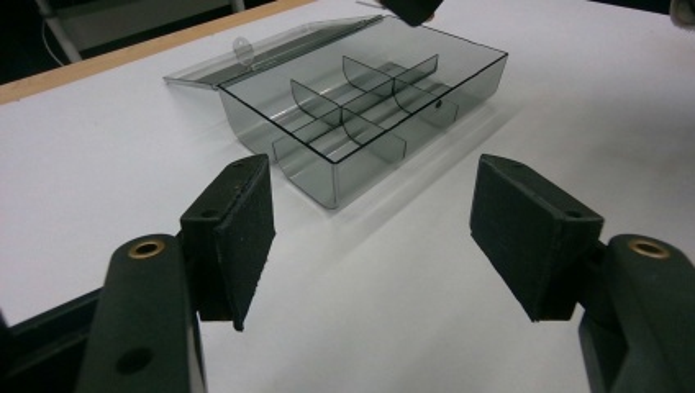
**How far is the box at pixel [361, 105] to the spot at [290, 64] in m? Tell me briefly.**
About 0.066 metres apart.

**From where the camera is, is the box at pixel [361, 105] the more distant one compared to the spot at [602, 33]? Reply YES or NO.**
NO

**What's the as-the-crow-flies distance from the spot at [664, 123] to the spot at [499, 285] in m? Answer in a sentence.**
It comes to 0.221 metres.

**Report the depth value at the spot at [664, 123]. Report lengths in m. Tell me briefly.**
Around 0.278 metres.

**Can you see whether the spot at [290, 64] or the spot at [469, 271] is farther from the camera? Answer in a sentence.**
It would be the spot at [290, 64].

**What is the distance between the camera and the spot at [40, 275] in m? Tell me briefly.**
Approximately 0.196 metres.

**Let me check the distance from the spot at [469, 271] to the spot at [359, 236]. Report lengths in m. Tell me briefly.**
Around 0.064 metres.

